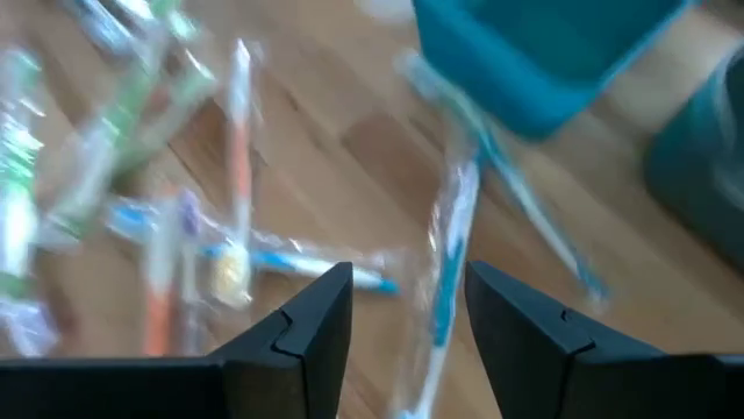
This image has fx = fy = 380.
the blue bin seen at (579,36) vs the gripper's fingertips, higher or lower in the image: higher
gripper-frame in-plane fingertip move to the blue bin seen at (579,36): 126mm right; 77mm up
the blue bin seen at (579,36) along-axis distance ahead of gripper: 187mm
